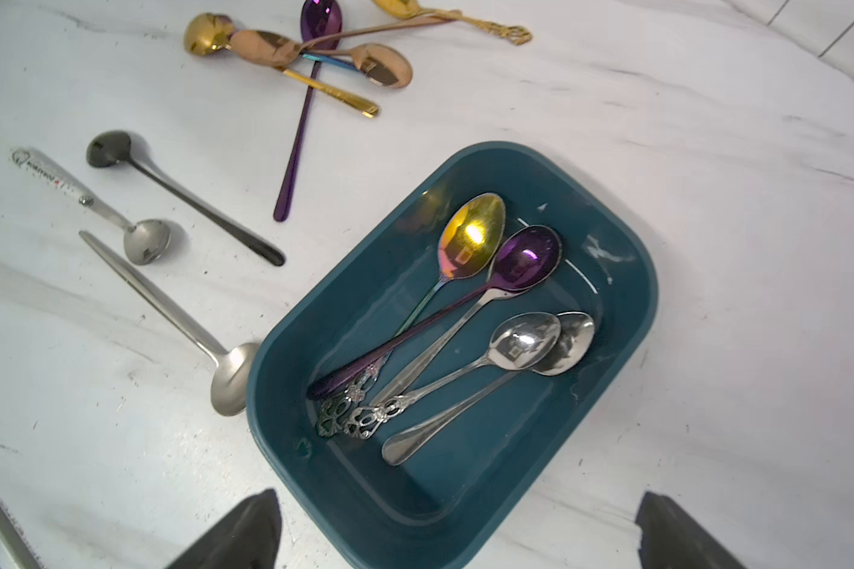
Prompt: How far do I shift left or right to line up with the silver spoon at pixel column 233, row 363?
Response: left by 0.167m

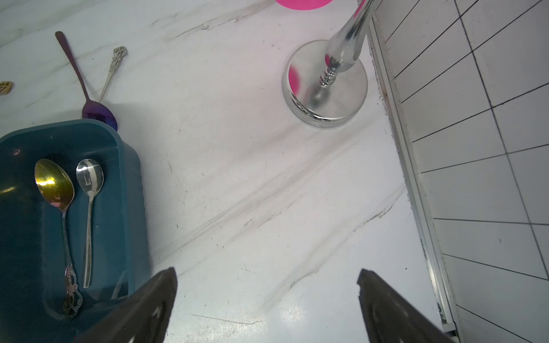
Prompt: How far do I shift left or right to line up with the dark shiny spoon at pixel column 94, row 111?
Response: left by 0.266m

